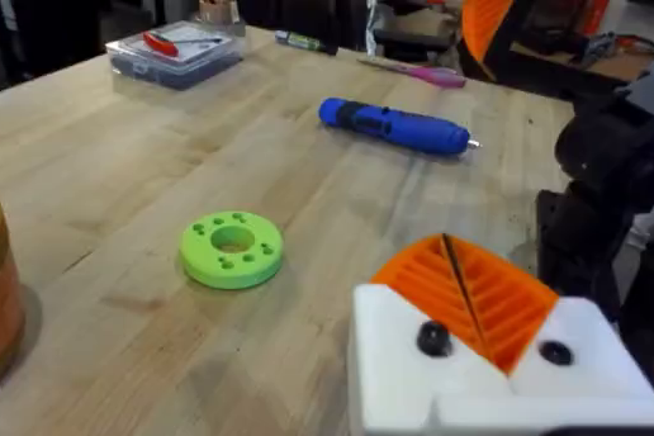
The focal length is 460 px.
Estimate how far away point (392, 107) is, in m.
0.74
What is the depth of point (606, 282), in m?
0.41
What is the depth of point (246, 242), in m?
0.42
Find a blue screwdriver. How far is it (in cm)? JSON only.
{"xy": [393, 127], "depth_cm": 61.2}
